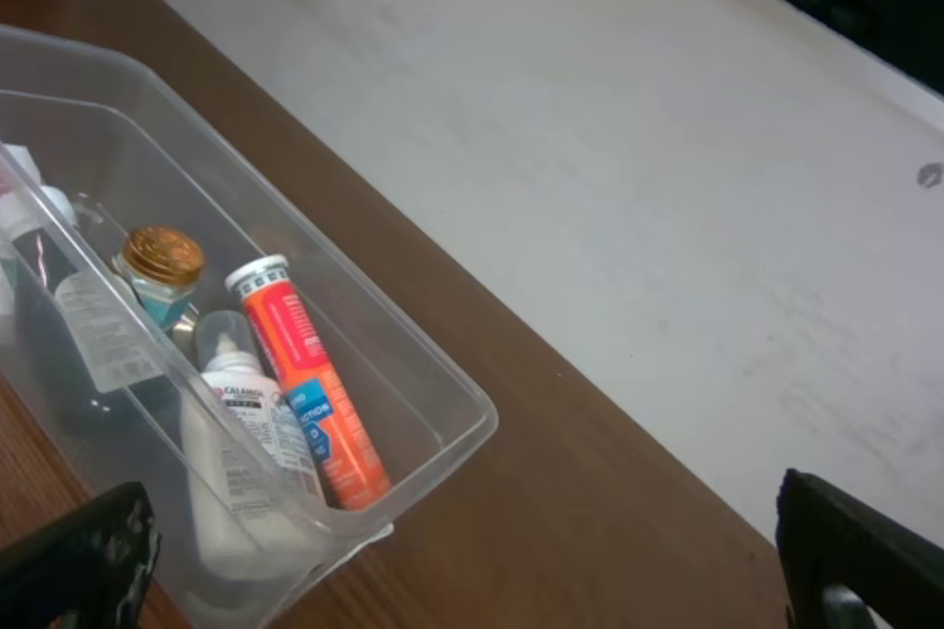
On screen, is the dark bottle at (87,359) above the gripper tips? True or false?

True.

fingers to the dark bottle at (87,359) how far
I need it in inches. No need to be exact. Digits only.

9

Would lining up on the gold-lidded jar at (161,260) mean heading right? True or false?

False.

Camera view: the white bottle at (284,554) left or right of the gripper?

left

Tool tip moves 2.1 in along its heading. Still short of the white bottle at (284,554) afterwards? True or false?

True.

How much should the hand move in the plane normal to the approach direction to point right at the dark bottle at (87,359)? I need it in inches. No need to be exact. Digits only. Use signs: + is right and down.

[-6, 2]

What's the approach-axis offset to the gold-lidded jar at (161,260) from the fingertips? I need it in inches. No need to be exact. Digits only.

9

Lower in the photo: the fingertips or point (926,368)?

The fingertips.

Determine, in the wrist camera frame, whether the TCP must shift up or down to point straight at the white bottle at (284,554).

down

